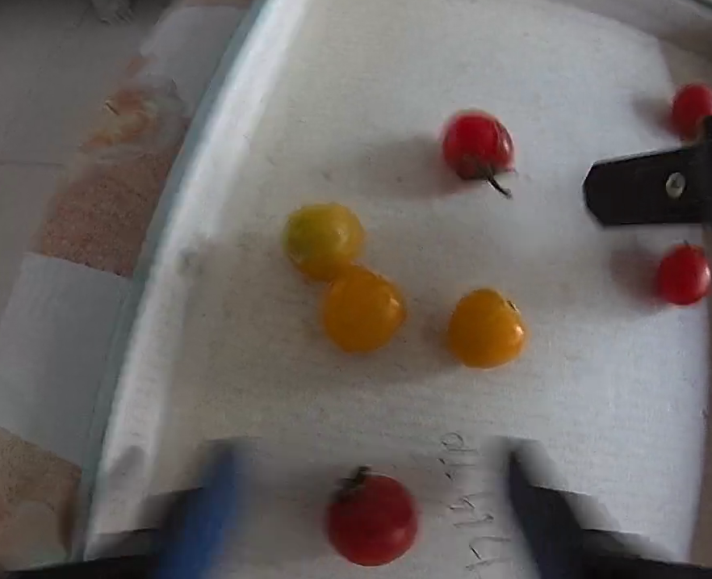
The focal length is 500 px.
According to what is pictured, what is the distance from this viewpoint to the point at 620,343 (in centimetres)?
13.8

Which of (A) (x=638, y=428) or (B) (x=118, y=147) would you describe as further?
(B) (x=118, y=147)

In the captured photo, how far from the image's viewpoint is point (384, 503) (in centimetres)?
10.7

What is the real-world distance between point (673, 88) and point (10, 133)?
1185mm

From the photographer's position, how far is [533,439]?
0.129 meters

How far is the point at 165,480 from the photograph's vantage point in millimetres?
128

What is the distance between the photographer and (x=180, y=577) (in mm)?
71

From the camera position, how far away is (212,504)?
0.290 feet

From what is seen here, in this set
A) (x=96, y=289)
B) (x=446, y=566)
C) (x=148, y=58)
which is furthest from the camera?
(x=148, y=58)

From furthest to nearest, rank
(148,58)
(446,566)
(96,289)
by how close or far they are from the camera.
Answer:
(148,58) > (96,289) > (446,566)

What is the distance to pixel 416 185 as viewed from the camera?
6.15 inches

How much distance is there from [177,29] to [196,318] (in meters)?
0.137

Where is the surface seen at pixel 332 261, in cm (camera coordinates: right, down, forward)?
(-0.6, -0.7, 13.2)

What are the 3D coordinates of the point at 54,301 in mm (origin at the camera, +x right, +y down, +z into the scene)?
(-105, 3, 150)

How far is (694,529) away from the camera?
0.119 metres

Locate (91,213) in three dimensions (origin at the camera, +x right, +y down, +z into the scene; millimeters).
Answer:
(-95, -28, 161)

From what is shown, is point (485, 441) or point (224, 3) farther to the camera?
point (224, 3)

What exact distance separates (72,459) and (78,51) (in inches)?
45.97

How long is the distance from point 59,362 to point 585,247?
0.177 meters

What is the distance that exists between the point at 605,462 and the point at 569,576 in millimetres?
67

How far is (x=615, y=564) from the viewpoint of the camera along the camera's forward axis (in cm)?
6.4

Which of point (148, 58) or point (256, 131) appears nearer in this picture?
point (256, 131)

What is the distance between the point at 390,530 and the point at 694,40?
0.826 ft
